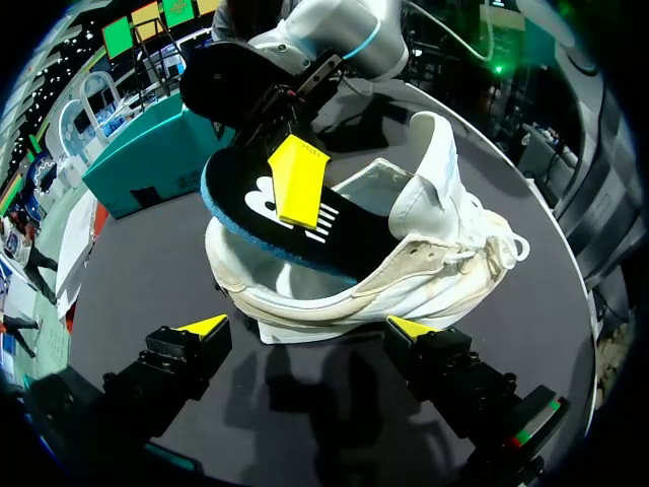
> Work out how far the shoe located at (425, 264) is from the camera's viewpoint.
4.3 in
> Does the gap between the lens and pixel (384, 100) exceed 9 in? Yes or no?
yes
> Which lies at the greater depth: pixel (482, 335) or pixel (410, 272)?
pixel (482, 335)
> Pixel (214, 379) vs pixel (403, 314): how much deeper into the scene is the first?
1.1 in
